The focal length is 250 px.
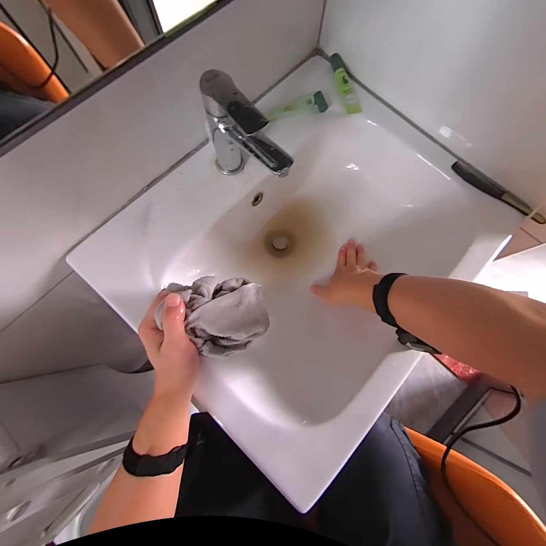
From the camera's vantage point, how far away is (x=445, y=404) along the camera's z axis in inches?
43.49

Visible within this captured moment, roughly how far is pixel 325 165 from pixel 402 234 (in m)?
0.216

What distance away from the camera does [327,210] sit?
22.25 inches

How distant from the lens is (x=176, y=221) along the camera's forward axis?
418mm

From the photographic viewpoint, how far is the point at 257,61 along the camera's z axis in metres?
0.497

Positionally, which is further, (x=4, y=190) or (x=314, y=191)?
(x=314, y=191)

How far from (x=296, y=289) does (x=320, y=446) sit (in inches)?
10.94

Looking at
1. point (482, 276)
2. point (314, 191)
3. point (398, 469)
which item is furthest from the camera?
point (482, 276)

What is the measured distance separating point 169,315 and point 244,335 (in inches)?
3.44

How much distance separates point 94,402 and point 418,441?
762 millimetres

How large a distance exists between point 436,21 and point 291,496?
2.355 feet

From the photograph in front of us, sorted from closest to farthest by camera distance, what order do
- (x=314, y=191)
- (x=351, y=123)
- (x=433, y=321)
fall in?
(x=433, y=321) < (x=351, y=123) < (x=314, y=191)

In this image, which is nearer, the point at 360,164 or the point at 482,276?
the point at 360,164

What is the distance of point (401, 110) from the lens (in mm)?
498

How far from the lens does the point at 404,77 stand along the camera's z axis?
460 millimetres

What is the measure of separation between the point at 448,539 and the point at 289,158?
1.760 feet

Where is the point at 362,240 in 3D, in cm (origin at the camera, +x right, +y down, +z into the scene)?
(19.8, -7.3, 55.4)

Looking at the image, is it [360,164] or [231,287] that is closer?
[231,287]

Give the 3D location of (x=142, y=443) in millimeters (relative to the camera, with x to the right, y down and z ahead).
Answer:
(-150, 195, 287)

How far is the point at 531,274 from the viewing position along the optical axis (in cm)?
128.4

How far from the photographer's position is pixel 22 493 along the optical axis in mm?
407

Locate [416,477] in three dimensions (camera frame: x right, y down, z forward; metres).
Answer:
(0.203, 0.289, 0.354)

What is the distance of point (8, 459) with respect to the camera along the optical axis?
398 millimetres
